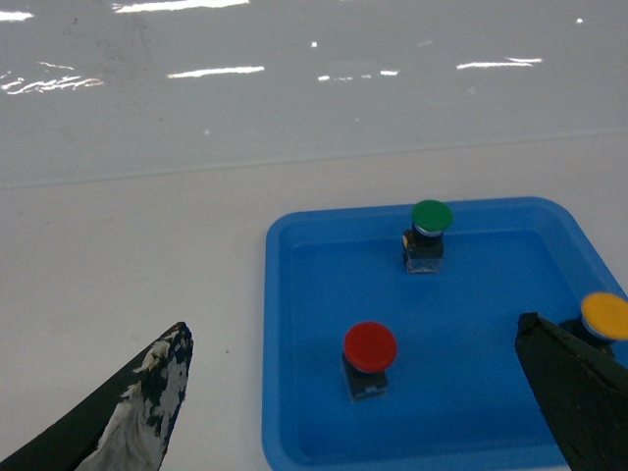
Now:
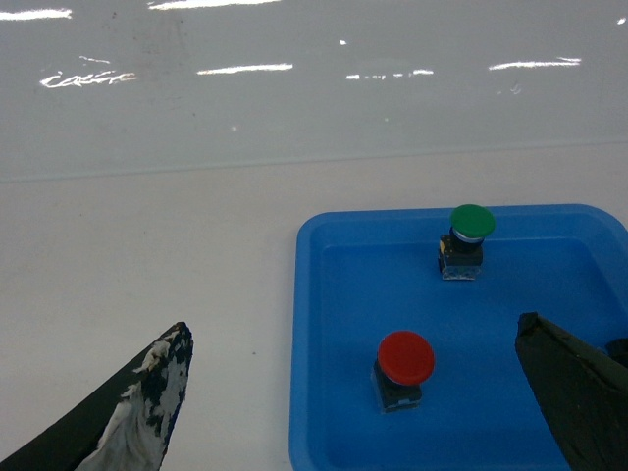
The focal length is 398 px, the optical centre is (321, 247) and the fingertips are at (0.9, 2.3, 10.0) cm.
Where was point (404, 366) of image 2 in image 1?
[368, 355]
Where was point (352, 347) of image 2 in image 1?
[322, 341]
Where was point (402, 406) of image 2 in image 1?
[370, 394]
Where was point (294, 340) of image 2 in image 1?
[265, 337]
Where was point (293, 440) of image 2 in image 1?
[266, 433]
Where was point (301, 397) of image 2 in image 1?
[273, 391]
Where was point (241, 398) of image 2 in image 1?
[215, 397]
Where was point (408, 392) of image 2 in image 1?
[374, 380]
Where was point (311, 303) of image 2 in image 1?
[281, 301]
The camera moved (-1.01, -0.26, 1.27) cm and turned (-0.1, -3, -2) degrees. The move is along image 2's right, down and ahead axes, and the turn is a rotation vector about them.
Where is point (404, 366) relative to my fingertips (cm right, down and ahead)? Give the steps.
In image 1: (368, 355)
Lens distortion: small
Corrected for the turn = (368, 355) rotated by (0.1, 3, 2) degrees = (385, 357)
Disparity in x = 385 − 404 = -19 px
Pixels from centre = 385 − 321 = 64 px
Depth = (focal length × move right − pixels from centre × move ahead) ÷ disparity = (398 × (-1.01) − 64 × 1.27) ÷ (-19) = (-401.98 − 81.28) ÷ (-19) = -483.26 ÷ (-19) = 25.4 cm
Right of the camera = (x − centre x) × depth ÷ focal length = (404 − 321) × 25.4 ÷ 398 = 5.3 cm
Down from the camera = (y − centre y) × depth ÷ focal length = (366 − 247) × 25.4 ÷ 398 = 7.6 cm
Offset = (right, down, depth) − fingertips = (5.3, 7.6, 25.4) − (0.9, 2.3, 10.0) = (4.4, 5.3, 15.4) cm
If I closed now, would that point be between the fingertips? no
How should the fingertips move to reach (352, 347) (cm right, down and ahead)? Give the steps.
In image 1: (322, 341)
Lens distortion: small
Corrected for the turn = (322, 341) rotated by (0.1, 3, 2) degrees = (340, 341)
Disparity in x = 340 − 352 = -12 px
Pixels from centre = 340 − 321 = 19 px
Depth = (focal length × move right − pixels from centre × move ahead) ÷ disparity = (398 × (-1.01) − 19 × 1.27) ÷ (-12) = (-401.98 − 24.13) ÷ (-12) = -426.11 ÷ (-12) = 35.5 cm
Right of the camera = (x − centre x) × depth ÷ focal length = (352 − 321) × 35.5 ÷ 398 = 2.8 cm
Down from the camera = (y − centre y) × depth ÷ focal length = (347 − 247) × 35.5 ÷ 398 = 8.9 cm
Offset = (right, down, depth) − fingertips = (2.8, 8.9, 35.5) − (0.9, 2.3, 10.0) = (1.9, 6.6, 25.5) cm
If I closed now, would that point be between the fingertips? no
